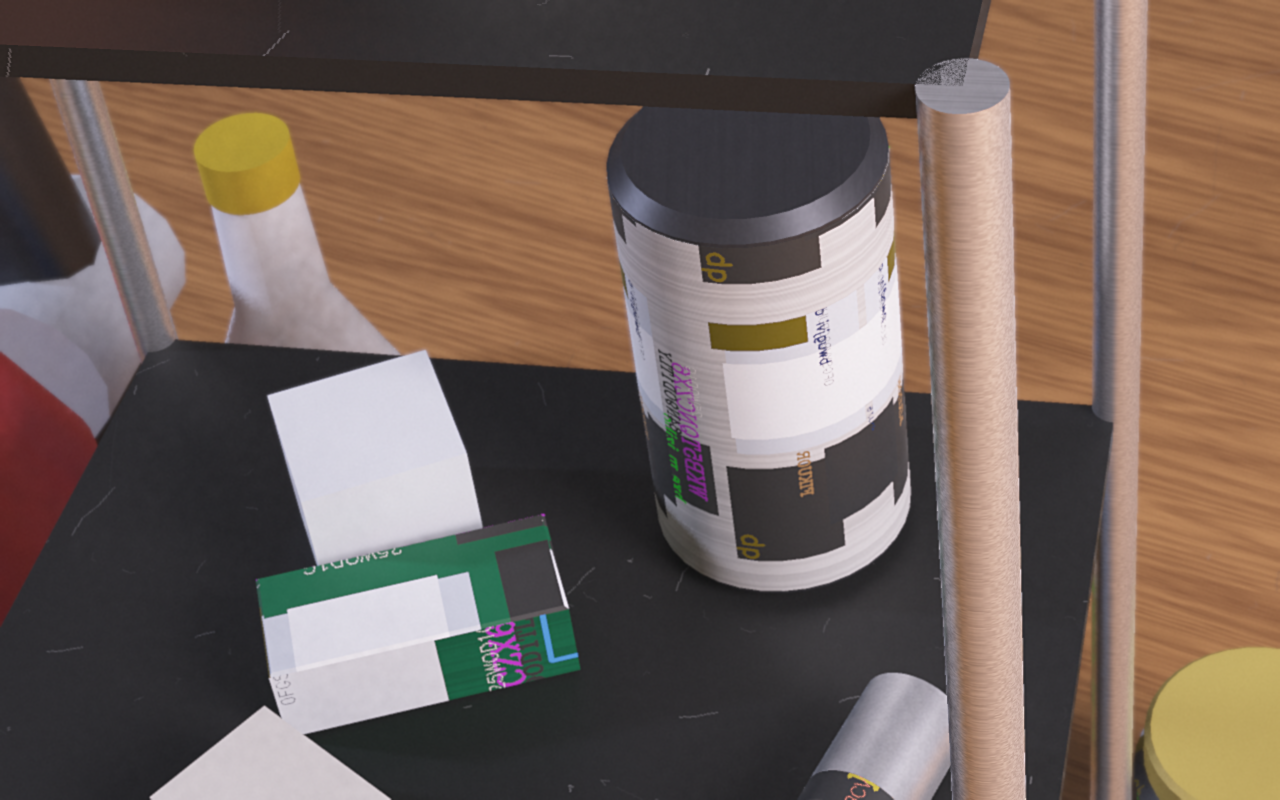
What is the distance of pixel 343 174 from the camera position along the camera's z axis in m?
1.298

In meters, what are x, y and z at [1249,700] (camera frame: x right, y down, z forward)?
(0.197, 0.097, 0.849)

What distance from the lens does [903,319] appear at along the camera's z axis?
1.171 m

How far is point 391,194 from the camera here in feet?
4.204

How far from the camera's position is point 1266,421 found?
1.098 m

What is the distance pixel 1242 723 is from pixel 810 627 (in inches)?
9.53

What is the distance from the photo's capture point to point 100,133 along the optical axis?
2.348 feet

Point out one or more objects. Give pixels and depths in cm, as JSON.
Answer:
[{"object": "block", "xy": [375, 459], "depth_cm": 65.9}]

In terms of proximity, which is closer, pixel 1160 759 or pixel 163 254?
pixel 1160 759

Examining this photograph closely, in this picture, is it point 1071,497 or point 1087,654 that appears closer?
point 1071,497

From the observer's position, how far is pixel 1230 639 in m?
1.013

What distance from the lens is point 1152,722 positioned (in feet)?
2.777

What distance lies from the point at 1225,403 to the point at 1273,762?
1.001 ft

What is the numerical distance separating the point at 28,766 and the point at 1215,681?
0.396 metres

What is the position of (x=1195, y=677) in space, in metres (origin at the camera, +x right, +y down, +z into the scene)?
(0.182, 0.091, 0.858)

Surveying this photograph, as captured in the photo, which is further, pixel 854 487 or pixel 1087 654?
pixel 1087 654

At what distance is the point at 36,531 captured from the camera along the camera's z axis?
0.860 meters

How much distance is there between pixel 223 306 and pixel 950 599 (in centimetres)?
85.7
